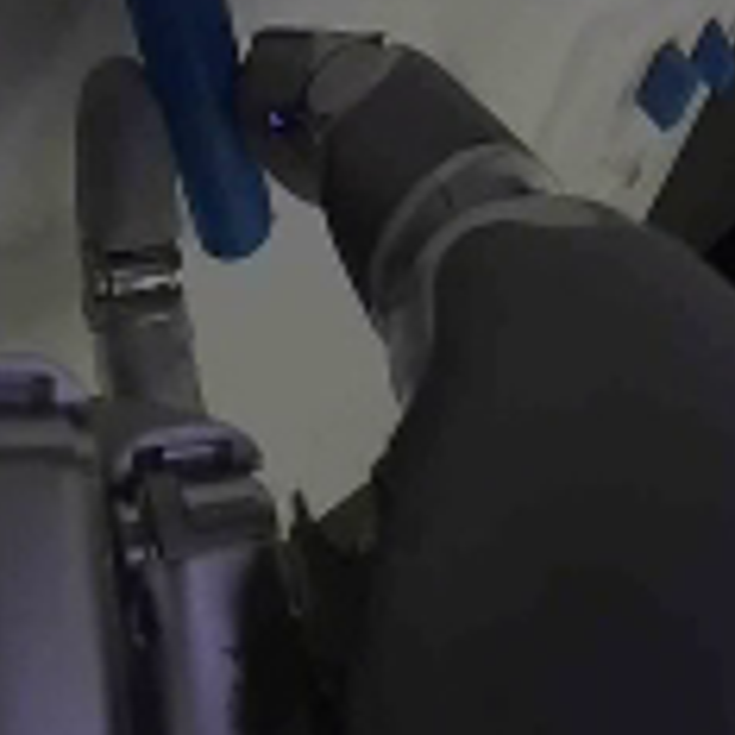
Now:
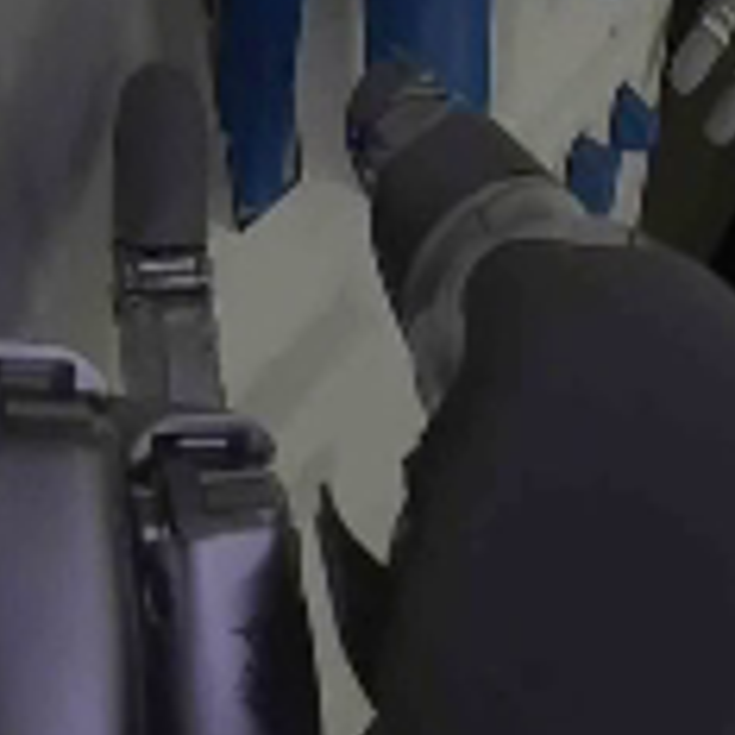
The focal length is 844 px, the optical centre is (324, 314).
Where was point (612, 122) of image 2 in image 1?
[697, 47]
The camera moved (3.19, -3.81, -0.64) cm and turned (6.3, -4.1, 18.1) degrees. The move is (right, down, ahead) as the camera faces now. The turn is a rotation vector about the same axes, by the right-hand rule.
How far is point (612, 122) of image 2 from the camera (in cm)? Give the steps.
In image 1: (697, 47)
Lens distortion: too large to triangulate
Depth by eye ≈ 33.3 cm
